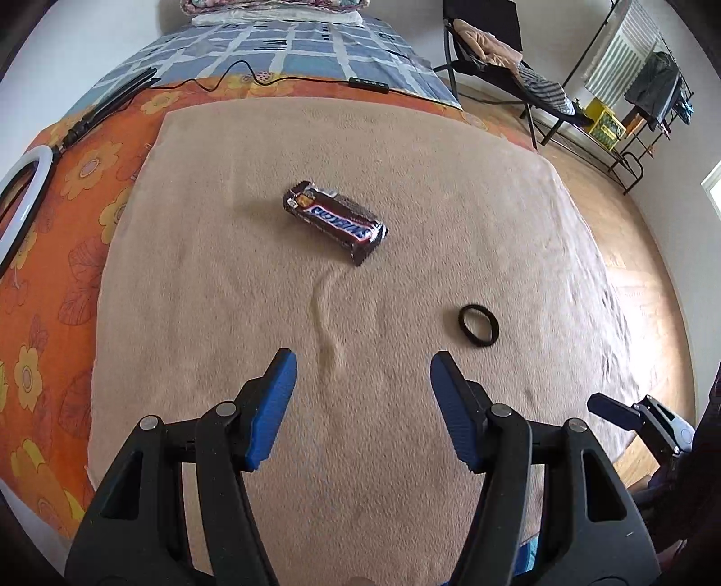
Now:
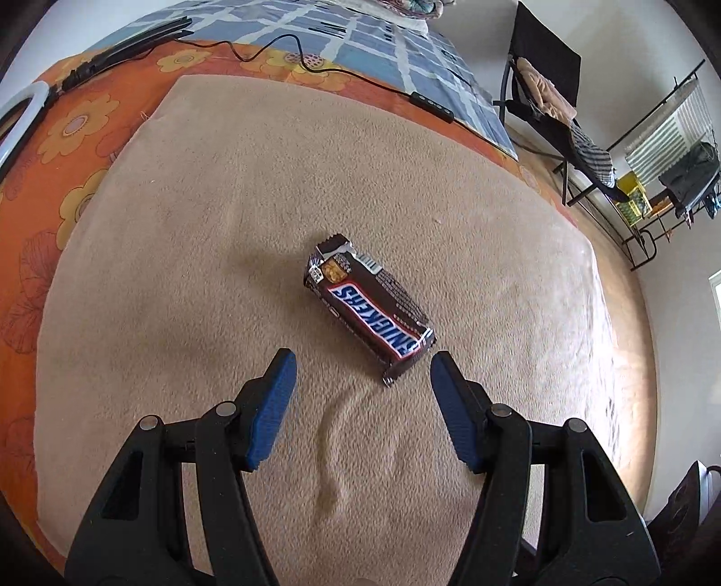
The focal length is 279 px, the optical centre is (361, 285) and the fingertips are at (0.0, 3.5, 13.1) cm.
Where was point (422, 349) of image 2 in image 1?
[377, 236]
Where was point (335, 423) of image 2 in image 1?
[322, 293]
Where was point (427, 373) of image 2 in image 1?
[389, 256]
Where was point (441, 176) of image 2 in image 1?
[379, 131]
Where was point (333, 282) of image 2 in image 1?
[304, 206]
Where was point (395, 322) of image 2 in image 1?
[352, 221]
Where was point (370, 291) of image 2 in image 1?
[331, 207]
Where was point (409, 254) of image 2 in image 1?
[359, 184]
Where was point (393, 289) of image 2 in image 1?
[347, 203]
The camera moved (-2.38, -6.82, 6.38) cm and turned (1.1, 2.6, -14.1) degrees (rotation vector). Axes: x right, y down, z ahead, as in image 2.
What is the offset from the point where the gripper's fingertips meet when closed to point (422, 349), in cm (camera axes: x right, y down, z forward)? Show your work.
Match in image 1: (377, 236)
Lens distortion: small
With the camera's turn undone = (377, 236) rotated by (-1.1, -2.6, 14.1) degrees = (375, 245)
Parallax in y = 245 − 349 = -104 px
Pixels from centre = 245 − 285 = -40 px
Depth = (focal length × move down − pixels from centre × move ahead) / parallax = (279 × (-6.82) − (-40) × 6.38) / (-104) = (-1902.78 − (-255.2)) / (-104) = -1647.58 / (-104) = 15.8 cm
Right of the camera ≈ 3.5 cm
Down from the camera ≈ 3.8 cm
Offset = (right, down, depth) − fingertips = (3.5, 3.8, 15.8) − (0.0, 3.5, 13.1) = (3.5, 0.3, 2.7) cm
Between the fingers? no
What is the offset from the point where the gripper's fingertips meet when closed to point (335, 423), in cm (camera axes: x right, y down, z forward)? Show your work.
Match in image 1: (322, 293)
Lens distortion: too large to triangulate
Depth ≈ 12.9 cm
Right of the camera ≈ -1.3 cm
Down from the camera ≈ 7.0 cm
Offset = (right, down, depth) − fingertips = (-1.3, 7.0, 12.9) − (0.0, 3.5, 13.1) = (-1.3, 3.5, -0.2) cm
Between the fingers? no
